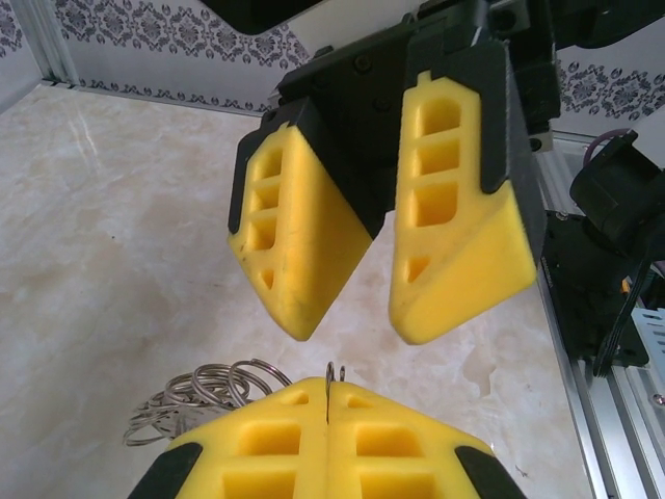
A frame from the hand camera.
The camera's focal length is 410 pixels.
From where the picture was taken, point column 99, row 244 is about 41 cm away.
The camera is separated from point column 456, row 413 by 32 cm.
Point column 572, row 375 lies at roughly 36 cm from the camera.
From the lens, point column 355, row 36 is about 14 cm away.
